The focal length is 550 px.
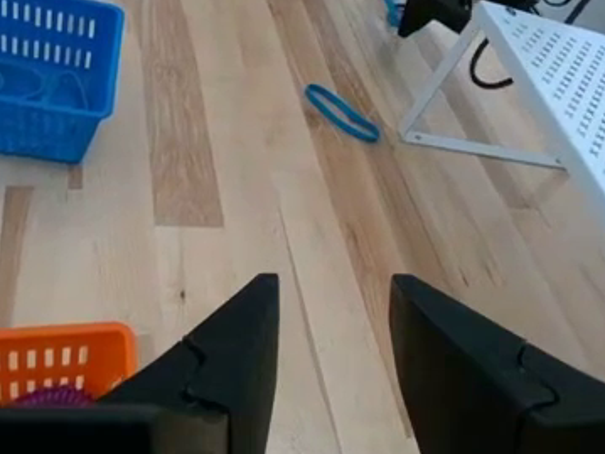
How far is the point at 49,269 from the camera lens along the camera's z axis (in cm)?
30.3

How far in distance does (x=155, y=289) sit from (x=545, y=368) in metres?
0.278

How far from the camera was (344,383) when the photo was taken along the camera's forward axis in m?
0.330

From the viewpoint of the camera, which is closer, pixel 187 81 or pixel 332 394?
pixel 332 394

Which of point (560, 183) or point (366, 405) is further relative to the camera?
point (560, 183)

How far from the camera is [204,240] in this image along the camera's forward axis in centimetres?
35.4

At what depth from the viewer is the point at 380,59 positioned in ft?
1.861

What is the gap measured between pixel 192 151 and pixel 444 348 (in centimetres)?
34.0

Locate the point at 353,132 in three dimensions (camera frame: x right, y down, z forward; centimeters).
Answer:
(4.4, -8.2, 47.5)

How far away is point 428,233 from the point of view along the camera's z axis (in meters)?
0.436

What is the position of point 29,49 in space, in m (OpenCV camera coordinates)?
(-0.193, -0.125, 0.375)

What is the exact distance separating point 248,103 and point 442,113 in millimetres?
209

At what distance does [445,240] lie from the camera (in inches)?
17.30

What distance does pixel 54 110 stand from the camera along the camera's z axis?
11.73 inches

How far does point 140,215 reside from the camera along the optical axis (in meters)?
0.347

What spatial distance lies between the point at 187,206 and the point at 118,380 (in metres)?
0.148

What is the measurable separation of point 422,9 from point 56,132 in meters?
0.343

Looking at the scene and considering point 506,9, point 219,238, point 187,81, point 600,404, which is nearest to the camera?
point 600,404

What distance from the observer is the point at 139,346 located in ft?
0.974

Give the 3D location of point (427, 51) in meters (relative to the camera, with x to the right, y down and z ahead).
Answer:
(0.141, -0.199, 0.617)

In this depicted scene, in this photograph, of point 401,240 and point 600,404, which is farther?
point 401,240

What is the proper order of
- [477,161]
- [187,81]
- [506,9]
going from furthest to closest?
[477,161] → [187,81] → [506,9]

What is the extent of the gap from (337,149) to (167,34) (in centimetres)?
17.9
